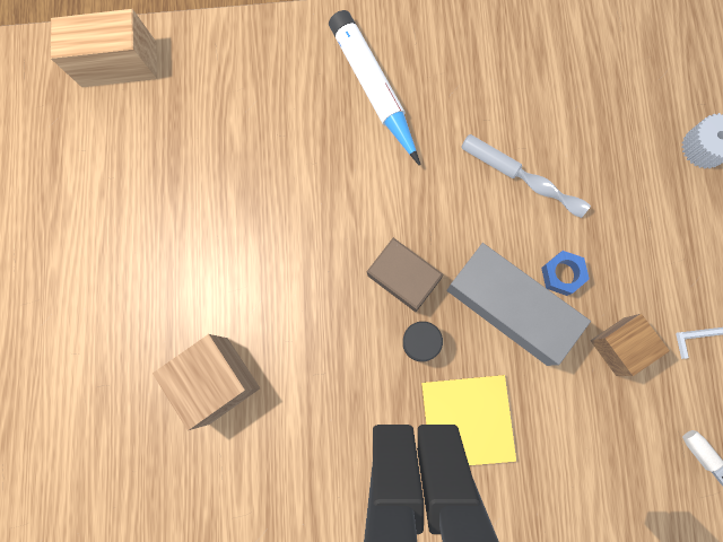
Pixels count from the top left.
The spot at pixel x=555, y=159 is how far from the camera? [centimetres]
It's 41.5cm away.

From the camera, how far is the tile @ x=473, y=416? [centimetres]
About 38.2cm from the camera.

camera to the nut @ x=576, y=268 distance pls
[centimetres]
39.1cm or so.

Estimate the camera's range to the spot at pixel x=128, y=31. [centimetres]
Roughly 40.4cm from the viewpoint.

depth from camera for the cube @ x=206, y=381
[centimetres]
About 35.9cm.

